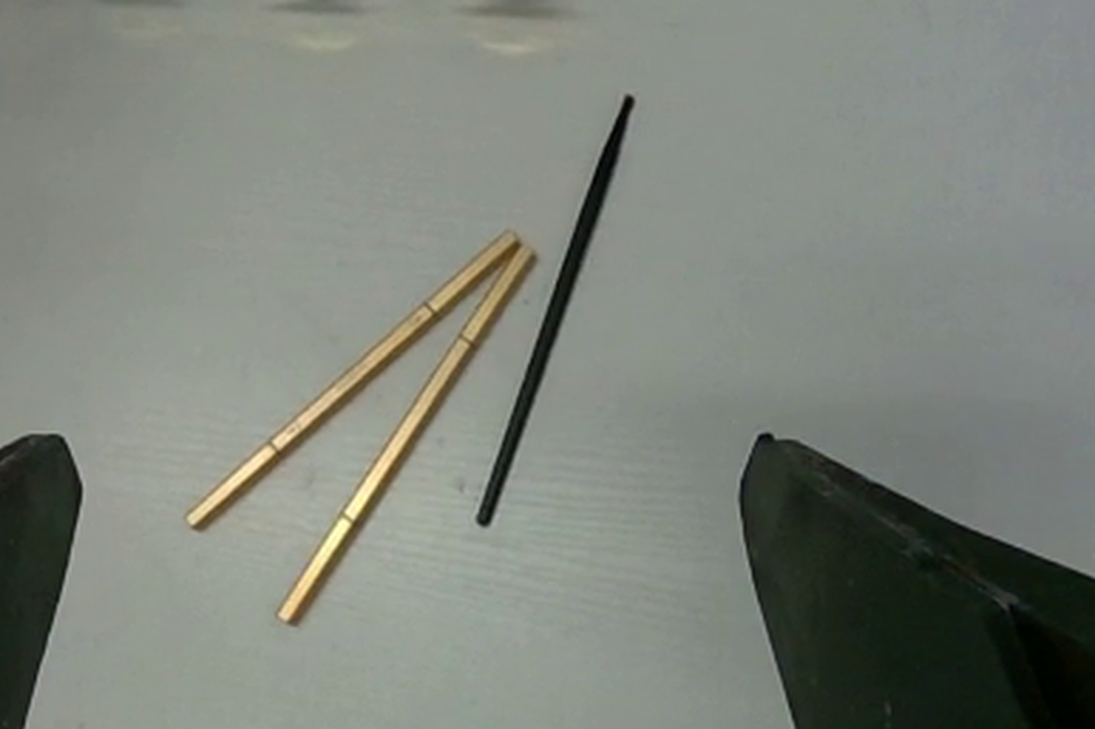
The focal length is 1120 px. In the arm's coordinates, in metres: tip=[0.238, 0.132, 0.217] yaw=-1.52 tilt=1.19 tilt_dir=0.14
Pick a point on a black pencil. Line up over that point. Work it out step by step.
Black pencil: pixel (611, 151)
Where the gripper would land: (561, 591)
Gap right in the image ≈ 0.024 m
Gap up in the image ≈ 0.154 m
Image right, in the arm's axes = (cos(yaw), sin(yaw)) = (cos(-1.52), sin(-1.52)) = (0.051, -0.999)
Image up, in the arm's axes = (-sin(yaw), cos(yaw)) = (0.999, 0.051)
Move = gap right * image right + gap up * image up = 0.024 * (0.051, -0.999) + 0.154 * (0.999, 0.051) = (0.155, -0.016) m
Target = tip + move = (0.238, 0.132) + (0.155, -0.016) = (0.393, 0.116) m
Distance to move = sqrt(0.155^2 + (-0.016)^2) = 0.156 m
Lined up already (within 0.02 m)? 0.156 >= 0.02, so no
